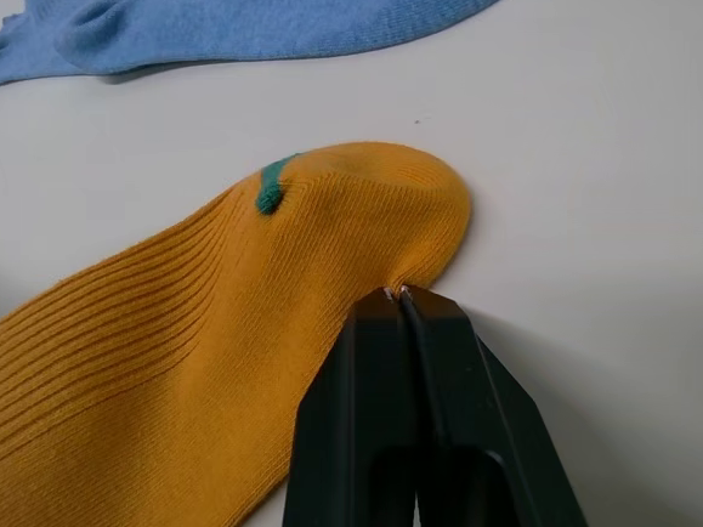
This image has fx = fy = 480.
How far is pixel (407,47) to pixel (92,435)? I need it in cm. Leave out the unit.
13.6

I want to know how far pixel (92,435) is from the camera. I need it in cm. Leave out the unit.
10.4

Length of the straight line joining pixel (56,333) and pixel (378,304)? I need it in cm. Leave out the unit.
7.5

